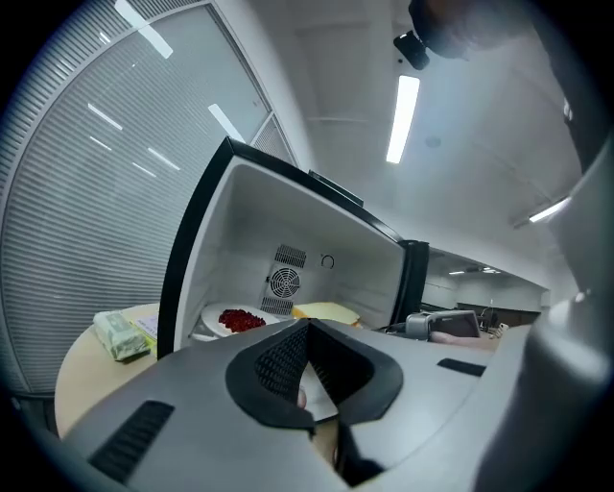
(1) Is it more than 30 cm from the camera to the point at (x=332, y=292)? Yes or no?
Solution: yes
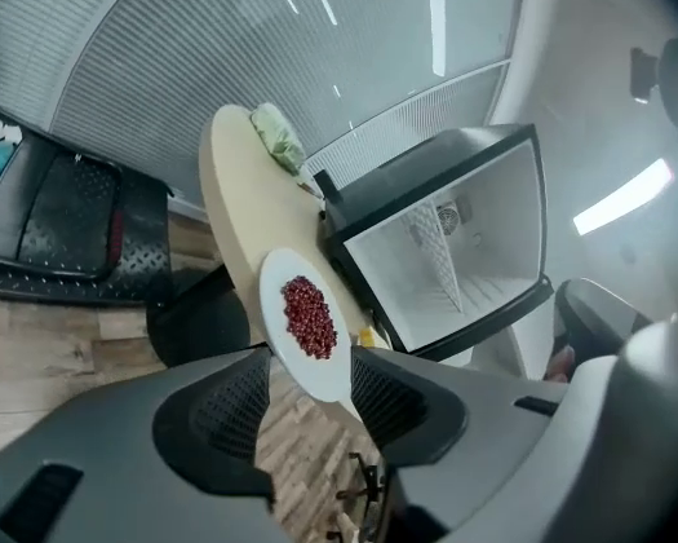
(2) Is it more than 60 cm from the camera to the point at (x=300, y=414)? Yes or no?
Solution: yes
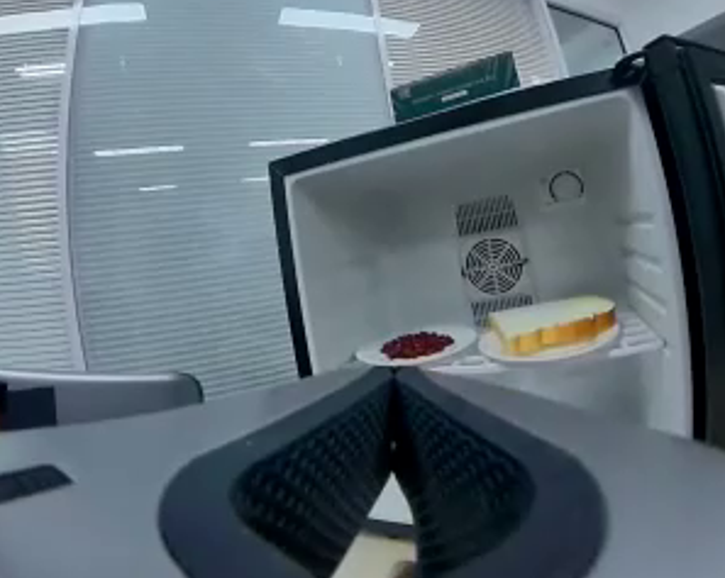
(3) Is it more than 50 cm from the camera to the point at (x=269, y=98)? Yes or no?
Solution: yes
